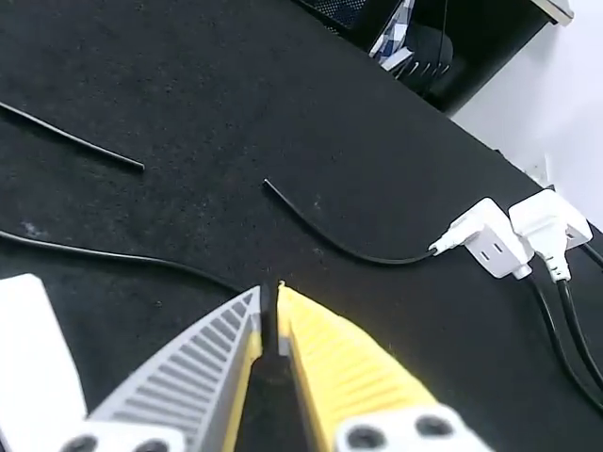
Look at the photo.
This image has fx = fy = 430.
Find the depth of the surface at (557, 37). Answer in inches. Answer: 56.2 inches
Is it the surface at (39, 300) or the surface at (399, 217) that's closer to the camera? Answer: The surface at (39, 300)
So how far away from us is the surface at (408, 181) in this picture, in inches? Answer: 12.2 inches
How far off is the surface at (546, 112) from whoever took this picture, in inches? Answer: 58.9 inches
